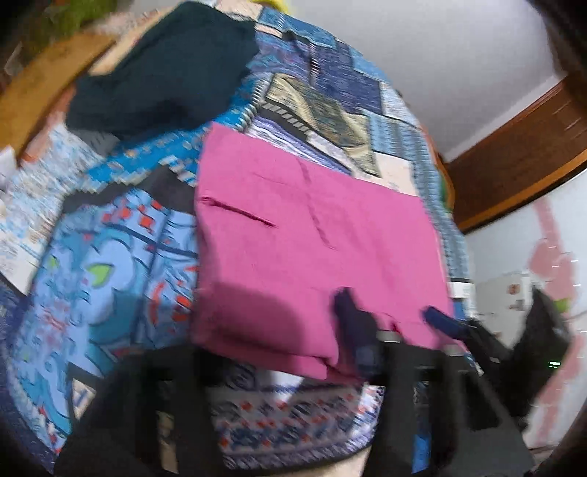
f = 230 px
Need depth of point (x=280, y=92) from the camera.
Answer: 11.3in
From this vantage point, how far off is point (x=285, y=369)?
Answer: 3.9in
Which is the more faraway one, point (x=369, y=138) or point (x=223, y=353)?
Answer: point (x=369, y=138)
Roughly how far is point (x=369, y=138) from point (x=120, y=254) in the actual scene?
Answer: 18.6in
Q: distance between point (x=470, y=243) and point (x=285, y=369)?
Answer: 59.8in
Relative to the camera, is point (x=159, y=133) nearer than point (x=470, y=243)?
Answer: yep
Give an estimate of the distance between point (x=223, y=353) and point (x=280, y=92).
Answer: 13.1in
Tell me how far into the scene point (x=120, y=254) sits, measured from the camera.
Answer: 4.0in
